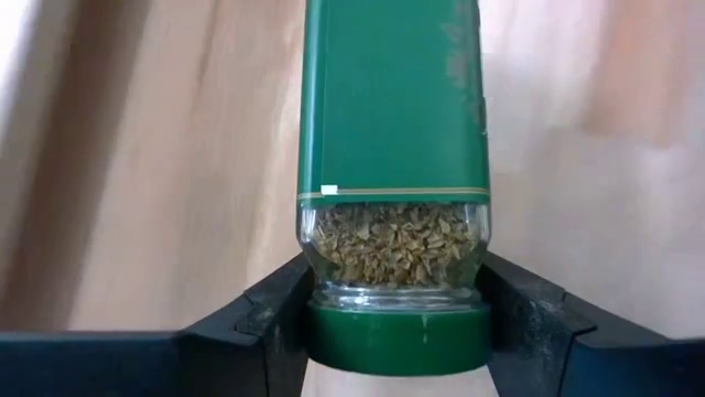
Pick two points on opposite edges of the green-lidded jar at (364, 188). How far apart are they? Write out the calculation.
Actual size ~ 4.2 cm
Edges: (297, 188), (488, 188)
Size in pixels = 488 - 297 = 191 px
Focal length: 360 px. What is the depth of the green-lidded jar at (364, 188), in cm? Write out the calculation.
Distance from the camera = focal length * actual size / size in pixels = 360 * 4.2 / 191 = 7.9 cm
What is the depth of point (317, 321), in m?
0.077
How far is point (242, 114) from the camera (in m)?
0.137
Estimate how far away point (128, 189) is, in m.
0.139
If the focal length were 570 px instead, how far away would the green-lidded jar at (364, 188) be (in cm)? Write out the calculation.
Distance from the camera = focal length * actual size / size in pixels = 570 * 4.2 / 191 = 12.5 cm
